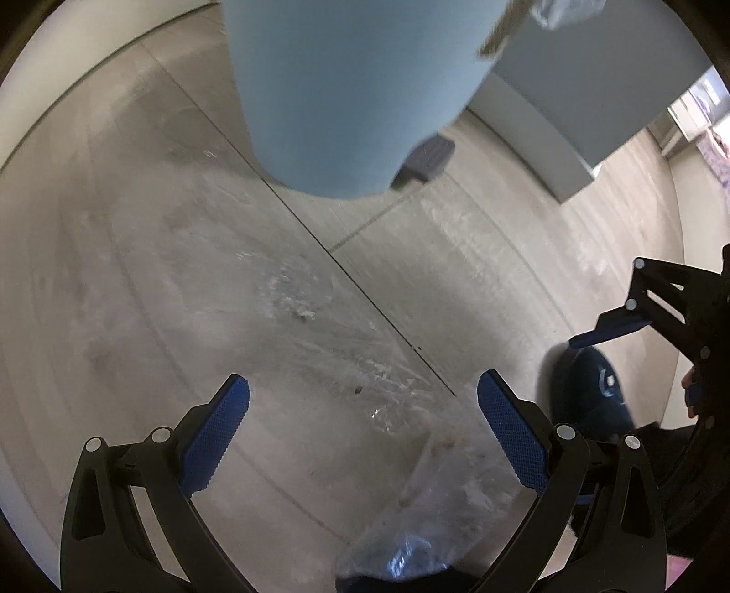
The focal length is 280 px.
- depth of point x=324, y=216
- About 22.7 cm.
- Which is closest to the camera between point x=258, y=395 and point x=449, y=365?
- Point x=258, y=395.
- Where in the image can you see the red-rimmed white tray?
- No red-rimmed white tray in view, so I can't say.
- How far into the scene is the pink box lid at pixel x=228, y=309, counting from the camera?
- I can't spot any pink box lid.
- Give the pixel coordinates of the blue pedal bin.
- x=346, y=91
